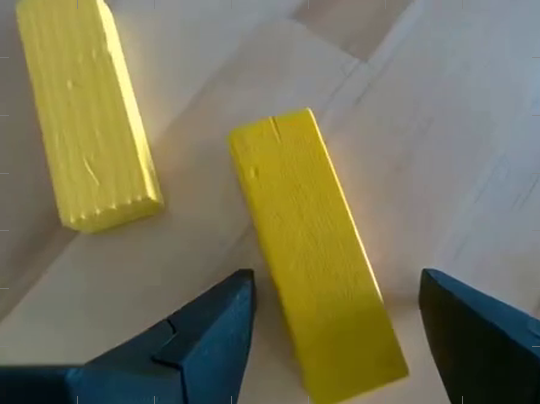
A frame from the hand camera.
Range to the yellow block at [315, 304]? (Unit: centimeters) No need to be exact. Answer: 9cm
